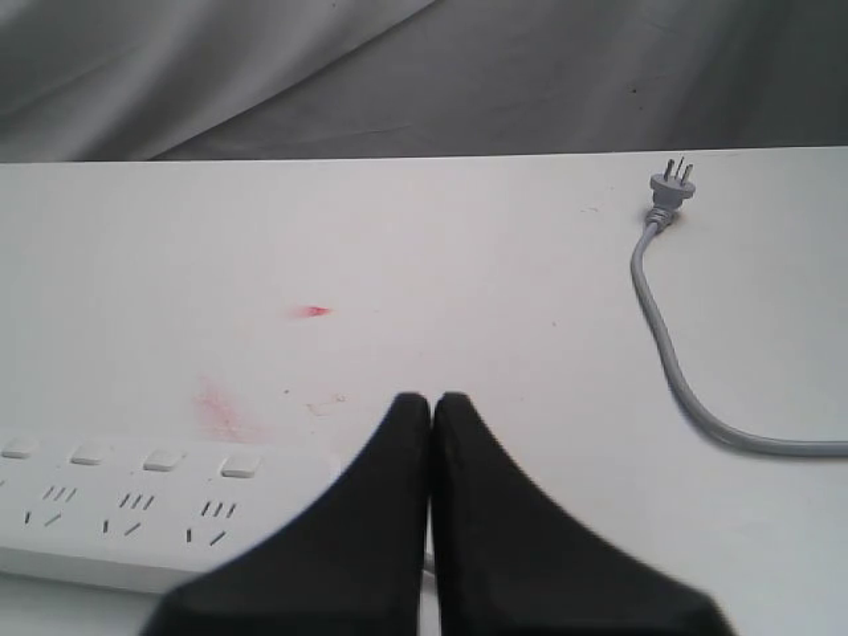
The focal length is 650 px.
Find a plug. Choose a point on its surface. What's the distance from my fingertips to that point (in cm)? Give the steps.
Where the fingertips would meet: at (431, 473), depth: about 12.0 cm
Plug: at (672, 188), depth: about 50.7 cm
Forward = object depth - fingertip depth = 50.7 - 12.0 = 38.7 cm
Right of the fingertips: about 19.1 cm
Down from the fingertips: about -11.2 cm
Distance = sqrt(forward^2 + right^2 + down^2) = sqrt(38.7^2 + 19.1^2 + (-11.2)^2) = 44.6 cm
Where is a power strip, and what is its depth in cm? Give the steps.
Location: (139, 516)
Edges: (161, 592), (170, 439)
Span in pixels = sqrt((170 - 161)^2 + (592 - 439)^2) = 153 px
True span: about 7.8 cm
Depth = focal length * true span / span in pixels = 650 * 7.8 / 153 = 33.1 cm
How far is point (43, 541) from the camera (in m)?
0.297
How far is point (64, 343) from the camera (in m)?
0.467
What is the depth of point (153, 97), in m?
1.296
